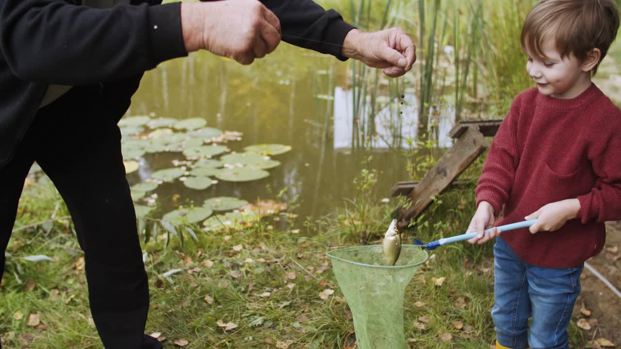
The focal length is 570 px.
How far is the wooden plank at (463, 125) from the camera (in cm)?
255.1
